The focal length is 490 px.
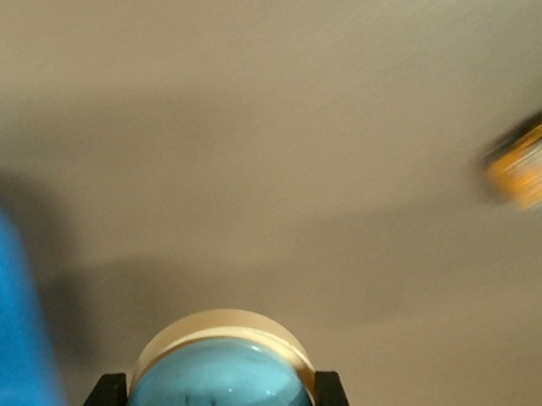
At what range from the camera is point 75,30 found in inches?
8.66

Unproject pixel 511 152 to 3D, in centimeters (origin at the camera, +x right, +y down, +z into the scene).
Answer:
(11.9, -2.5, 24.5)

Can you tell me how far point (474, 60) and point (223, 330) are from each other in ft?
0.61

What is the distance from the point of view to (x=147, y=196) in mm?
243

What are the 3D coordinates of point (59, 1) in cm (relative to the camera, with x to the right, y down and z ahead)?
(-9.5, -9.1, 21.6)

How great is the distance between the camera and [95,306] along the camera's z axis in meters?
0.26

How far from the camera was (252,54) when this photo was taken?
23.1 cm

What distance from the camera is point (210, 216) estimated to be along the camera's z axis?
0.25 meters

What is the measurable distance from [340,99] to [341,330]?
0.13 meters

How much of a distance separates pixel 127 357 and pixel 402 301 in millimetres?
157

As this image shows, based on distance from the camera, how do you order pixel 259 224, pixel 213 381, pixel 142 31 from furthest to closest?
pixel 259 224, pixel 142 31, pixel 213 381

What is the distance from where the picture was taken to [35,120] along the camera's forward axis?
0.746ft

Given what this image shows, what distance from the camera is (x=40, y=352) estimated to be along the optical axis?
0.26 metres

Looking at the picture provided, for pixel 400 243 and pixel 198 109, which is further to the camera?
pixel 400 243

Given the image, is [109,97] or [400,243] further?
[400,243]

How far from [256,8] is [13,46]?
11.3cm

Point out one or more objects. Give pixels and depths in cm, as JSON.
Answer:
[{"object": "bell", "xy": [217, 397], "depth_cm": 12.6}]

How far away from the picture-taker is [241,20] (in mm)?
227
